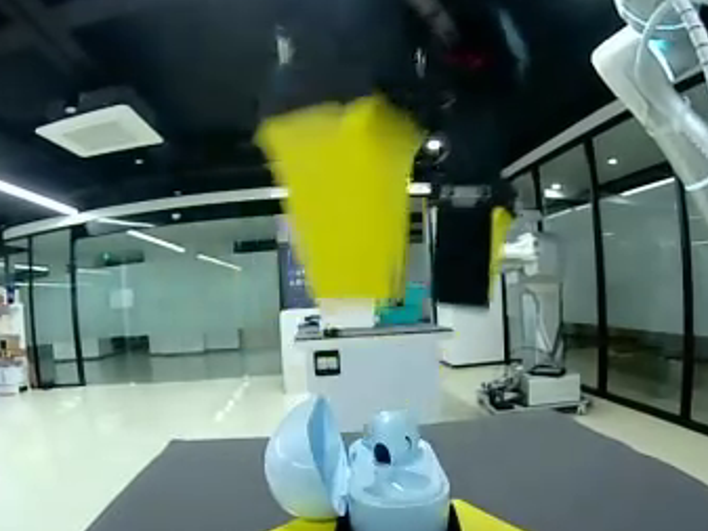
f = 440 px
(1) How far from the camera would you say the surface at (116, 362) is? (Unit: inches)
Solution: About 187.2 in
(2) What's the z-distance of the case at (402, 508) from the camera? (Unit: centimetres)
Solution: About 8.7 cm
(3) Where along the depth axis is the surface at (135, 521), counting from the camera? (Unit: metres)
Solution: About 0.390 m
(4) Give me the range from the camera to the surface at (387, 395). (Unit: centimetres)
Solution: About 263.8 cm
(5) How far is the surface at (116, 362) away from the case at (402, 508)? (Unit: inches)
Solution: About 220.5 in
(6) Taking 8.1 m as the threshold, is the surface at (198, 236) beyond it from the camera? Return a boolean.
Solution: False
